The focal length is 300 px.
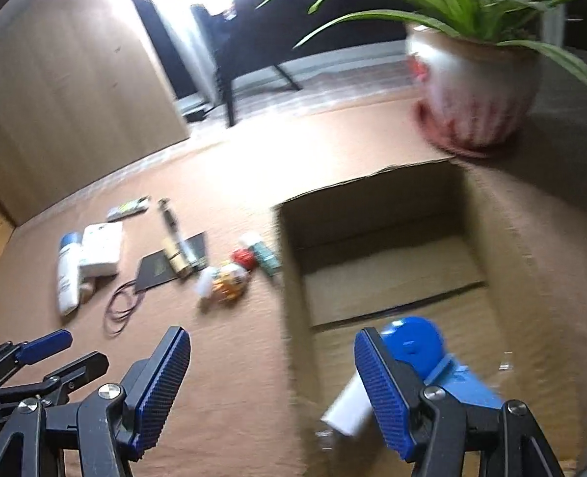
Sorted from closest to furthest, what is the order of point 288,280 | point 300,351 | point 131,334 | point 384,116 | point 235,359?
1. point 300,351
2. point 288,280
3. point 235,359
4. point 131,334
5. point 384,116

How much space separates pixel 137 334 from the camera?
27.7 centimetres

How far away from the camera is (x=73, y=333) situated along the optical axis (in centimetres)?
29.9

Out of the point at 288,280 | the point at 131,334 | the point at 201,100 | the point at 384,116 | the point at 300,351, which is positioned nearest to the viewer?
the point at 300,351

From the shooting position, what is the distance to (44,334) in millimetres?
310

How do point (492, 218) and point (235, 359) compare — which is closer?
point (492, 218)

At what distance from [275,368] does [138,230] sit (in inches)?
10.79

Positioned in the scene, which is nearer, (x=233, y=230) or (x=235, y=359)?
(x=235, y=359)

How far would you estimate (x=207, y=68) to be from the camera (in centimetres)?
50.1

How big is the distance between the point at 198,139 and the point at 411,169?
37.9cm

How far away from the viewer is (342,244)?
10.89 inches

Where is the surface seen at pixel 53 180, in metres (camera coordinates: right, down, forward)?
(-0.517, -0.134, 0.498)

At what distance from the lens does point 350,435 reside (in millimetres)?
150

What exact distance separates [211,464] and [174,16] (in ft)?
2.068

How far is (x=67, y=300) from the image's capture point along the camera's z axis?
1.014 ft

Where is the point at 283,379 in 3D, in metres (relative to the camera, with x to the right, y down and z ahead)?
(-0.007, 0.111, 0.222)

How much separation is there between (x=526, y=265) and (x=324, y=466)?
0.192 meters

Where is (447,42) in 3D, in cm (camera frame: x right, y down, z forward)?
(14.7, -18.2, 21.1)

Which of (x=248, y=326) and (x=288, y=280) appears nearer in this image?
(x=288, y=280)

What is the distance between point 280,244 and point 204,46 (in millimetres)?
468

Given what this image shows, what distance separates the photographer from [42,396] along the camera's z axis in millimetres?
119

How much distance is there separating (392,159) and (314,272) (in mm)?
173

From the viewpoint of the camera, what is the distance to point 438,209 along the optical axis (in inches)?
10.44
